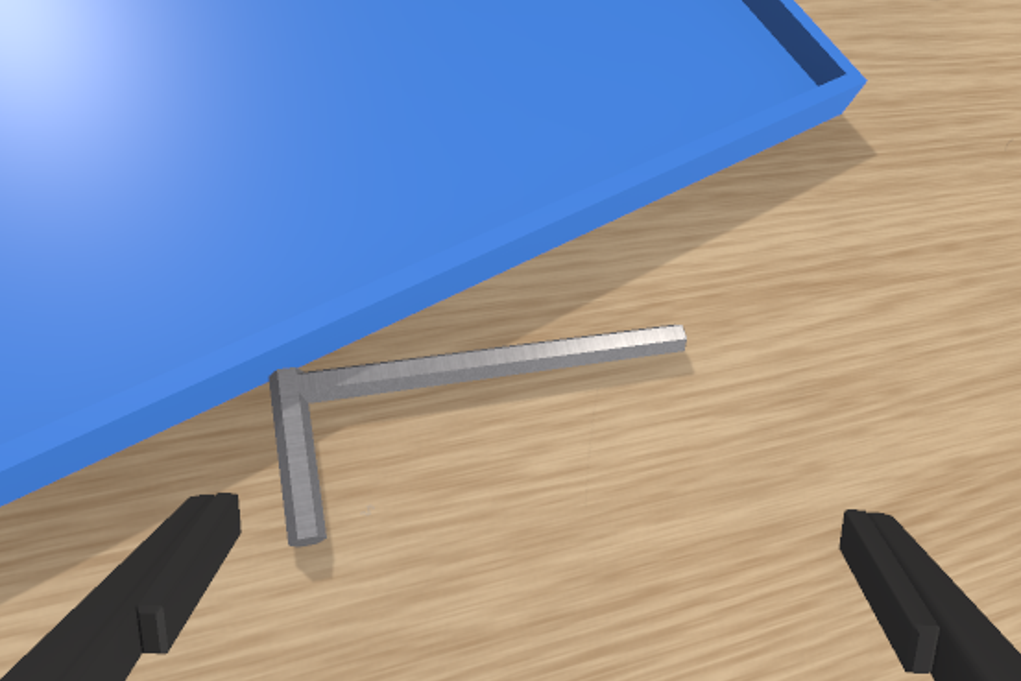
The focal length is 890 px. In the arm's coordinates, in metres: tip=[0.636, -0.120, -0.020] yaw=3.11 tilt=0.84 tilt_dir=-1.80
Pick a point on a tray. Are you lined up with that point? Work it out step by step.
Tray: pixel (200, 139)
Going straight down, the gripper lands at: (491, 578)
Gap right in the image ≈ -0.054 m
Gap up in the image ≈ 0.067 m
Image right, in the arm's axes = (cos(yaw), sin(yaw)) = (cos(3.11), sin(3.11)) = (-1.000, 0.032)
Image up, in the arm's axes = (-sin(yaw), cos(yaw)) = (-0.032, -1.000)
Move = gap right × image right + gap up × image up = -0.054 × (-1.000, 0.032) + 0.067 × (-0.032, -1.000) = (0.052, -0.069) m
New position = tip + move = (0.636, -0.120) + (0.052, -0.069) = (0.688, -0.189) m
Length of the move = √(0.052² + (-0.069)²) = 0.086 m
Lined up (within 0.02 m)? 0.086 ≥ 0.02, so no
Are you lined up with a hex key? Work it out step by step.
Hex key: pixel (414, 375)
Going straight down, the gripper lands at: (491, 578)
Gap right in the image ≈ -0.014 m
Gap up in the image ≈ 0.029 m
Image right, in the arm's axes = (cos(yaw), sin(yaw)) = (cos(3.11), sin(3.11)) = (-1.000, 0.032)
Image up, in the arm's axes = (-sin(yaw), cos(yaw)) = (-0.032, -1.000)
Move = gap right × image right + gap up × image up = -0.014 × (-1.000, 0.032) + 0.029 × (-0.032, -1.000) = (0.013, -0.029) m
New position = tip + move = (0.636, -0.120) + (0.013, -0.029) = (0.649, -0.149) m
Length of the move = √(0.013² + (-0.029)²) = 0.032 m
Lined up (within 0.02 m)? 0.032 ≥ 0.02, so no
